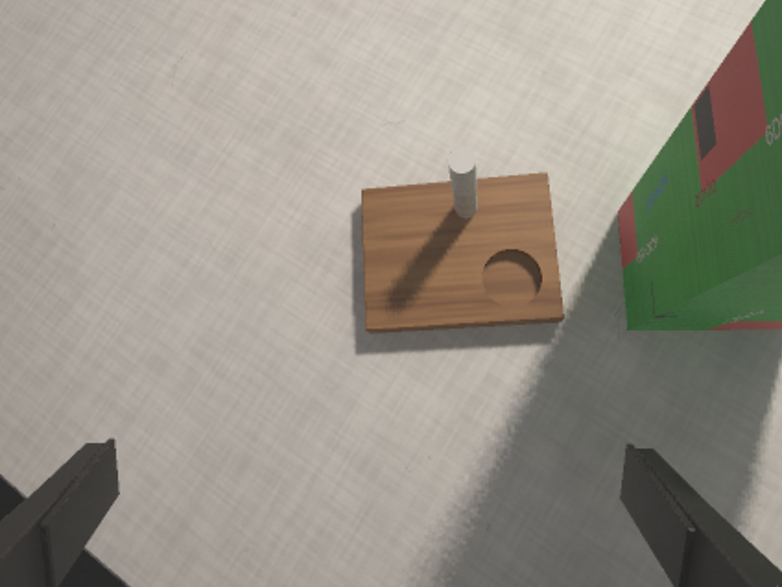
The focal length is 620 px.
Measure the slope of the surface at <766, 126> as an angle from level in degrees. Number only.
90
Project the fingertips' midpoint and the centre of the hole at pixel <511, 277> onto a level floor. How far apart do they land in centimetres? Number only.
7.0
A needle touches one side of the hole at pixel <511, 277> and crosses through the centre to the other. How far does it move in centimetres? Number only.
2.3
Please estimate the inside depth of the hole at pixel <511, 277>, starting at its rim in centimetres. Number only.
0.6
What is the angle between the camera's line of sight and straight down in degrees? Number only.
13
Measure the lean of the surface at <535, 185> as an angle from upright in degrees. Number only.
90
